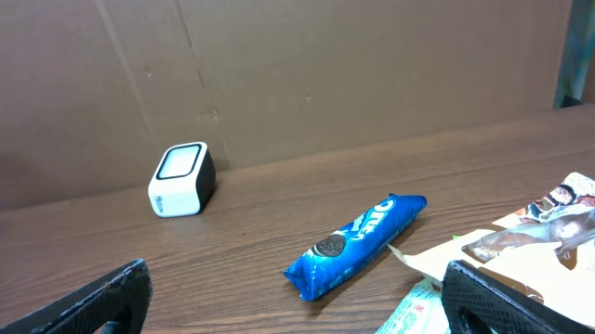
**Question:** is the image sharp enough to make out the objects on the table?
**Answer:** Yes, the objects on the table are clear enough to make out.

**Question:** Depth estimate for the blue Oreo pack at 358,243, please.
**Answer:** approx. 31.9cm

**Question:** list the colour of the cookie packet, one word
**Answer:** Blue

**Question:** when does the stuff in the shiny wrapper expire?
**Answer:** Can't tell, no expiry date is readable in this photo.

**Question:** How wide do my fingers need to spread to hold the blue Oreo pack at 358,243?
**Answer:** approx. 5.1cm

